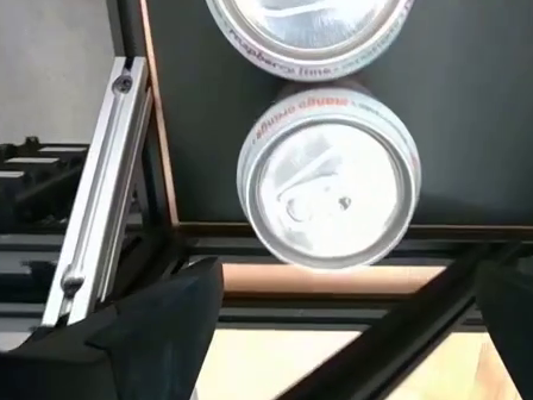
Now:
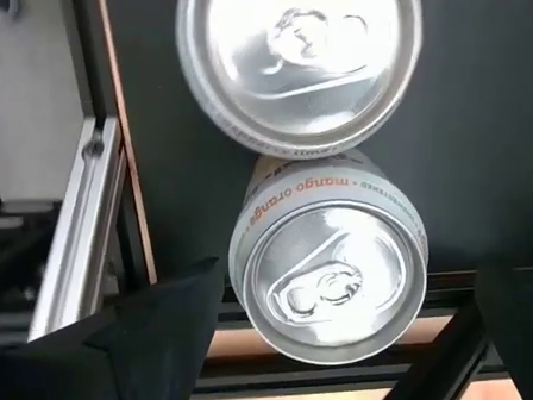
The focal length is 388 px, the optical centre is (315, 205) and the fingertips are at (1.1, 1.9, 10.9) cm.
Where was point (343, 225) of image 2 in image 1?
[339, 140]
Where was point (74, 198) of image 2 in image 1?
[103, 132]
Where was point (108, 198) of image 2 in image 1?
[134, 133]
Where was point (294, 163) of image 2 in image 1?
[302, 89]
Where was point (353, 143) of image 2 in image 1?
[354, 64]
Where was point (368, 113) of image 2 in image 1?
[368, 34]
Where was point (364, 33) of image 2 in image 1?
out of view
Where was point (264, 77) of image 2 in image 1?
out of view
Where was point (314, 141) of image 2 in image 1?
[317, 58]
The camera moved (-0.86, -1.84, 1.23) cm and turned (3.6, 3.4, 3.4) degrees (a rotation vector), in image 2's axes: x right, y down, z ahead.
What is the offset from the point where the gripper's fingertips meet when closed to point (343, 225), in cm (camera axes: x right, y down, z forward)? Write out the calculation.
Same point in image 1: (339, 140)
Lens distortion: small
Corrected for the turn = (339, 140) rotated by (-3.6, -3.4, -3.4) degrees = (313, 164)
Disparity in y = 164 - 225 = -61 px
Pixels from centre = 164 - 205 = -41 px
Depth = (focal length * move down - pixels from centre * move ahead) / disparity = (388 * (-1.84) - (-41) * 1.23) / (-61) = (-713.92 - (-50.43)) / (-61) = -663.49 / (-61) = 10.9 cm
Right of the camera = (x - centre x) * depth / focal length = (343 - 315) * 10.9 / 388 = 0.8 cm
Down from the camera = (y - centre y) * depth / focal length = (225 - 205) * 10.9 / 388 = 0.6 cm
Offset = (right, down, depth) - fingertips = (0.8, 0.6, 10.9) - (1.1, 1.9, 10.9) = (-0.3, -1.3, 0.0) cm
If I closed now, would that point be between the fingertips? maybe
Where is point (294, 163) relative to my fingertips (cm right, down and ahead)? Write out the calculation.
Same point in image 1: (302, 89)
Lens distortion: small
Corrected for the turn = (302, 89) rotated by (-3.6, -3.4, -3.4) degrees = (273, 116)
Disparity in y = 116 - 163 = -47 px
Pixels from centre = 116 - 205 = -89 px
Depth = (focal length * move down - pixels from centre * move ahead) / disparity = (388 * (-1.84) - (-89) * 1.23) / (-47) = (-713.92 - (-109.47)) / (-47) = -604.45 / (-47) = 12.9 cm
Right of the camera = (x - centre x) * depth / focal length = (294 - 315) * 12.9 / 388 = -0.7 cm
Down from the camera = (y - centre y) * depth / focal length = (163 - 205) * 12.9 / 388 = -1.4 cm
Offset = (right, down, depth) - fingertips = (-0.7, -1.4, 12.9) - (1.1, 1.9, 10.9) = (-1.8, -3.3, 2.0) cm
If I closed now, would that point be between the fingertips? no
